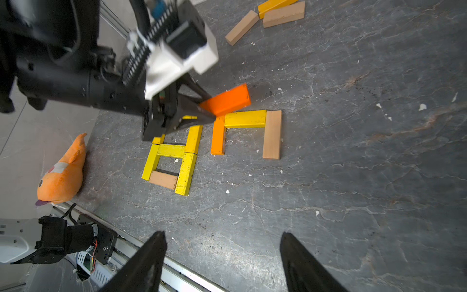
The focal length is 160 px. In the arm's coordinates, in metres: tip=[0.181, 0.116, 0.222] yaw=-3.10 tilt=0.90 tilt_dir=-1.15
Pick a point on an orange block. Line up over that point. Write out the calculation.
Orange block: pixel (232, 100)
Where the gripper would land: (279, 221)
Error right in the picture: about -0.032 m
Error up in the picture: about 0.151 m
Picture right, in the arm's axes = (cos(yaw), sin(yaw)) = (cos(-3.10), sin(-3.10)) = (-0.999, -0.042)
Picture up, in the arm's axes = (-sin(yaw), cos(yaw)) = (0.042, -0.999)
Move = error right * picture right + error up * picture up = -0.032 * (-0.999, -0.042) + 0.151 * (0.042, -0.999) = (0.038, -0.150) m
Goal = tip + move = (0.181, 0.116) + (0.038, -0.150) = (0.219, -0.034) m
Distance to move = sqrt(0.038^2 + (-0.150)^2) = 0.155 m
Lined up to begin with (within 0.02 m)? 0.155 >= 0.02, so no
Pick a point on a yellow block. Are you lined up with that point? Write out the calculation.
Yellow block: pixel (244, 119)
Where the gripper would land: (279, 221)
Error right in the picture: about -0.051 m
Error up in the picture: about 0.183 m
Picture right, in the arm's axes = (cos(yaw), sin(yaw)) = (cos(-3.10), sin(-3.10)) = (-0.999, -0.042)
Picture up, in the arm's axes = (-sin(yaw), cos(yaw)) = (0.042, -0.999)
Move = error right * picture right + error up * picture up = -0.051 * (-0.999, -0.042) + 0.183 * (0.042, -0.999) = (0.059, -0.181) m
Goal = tip + move = (0.181, 0.116) + (0.059, -0.181) = (0.240, -0.065) m
Distance to move = sqrt(0.059^2 + (-0.181)^2) = 0.190 m
Lined up (within 0.02 m)? 0.190 >= 0.02, so no
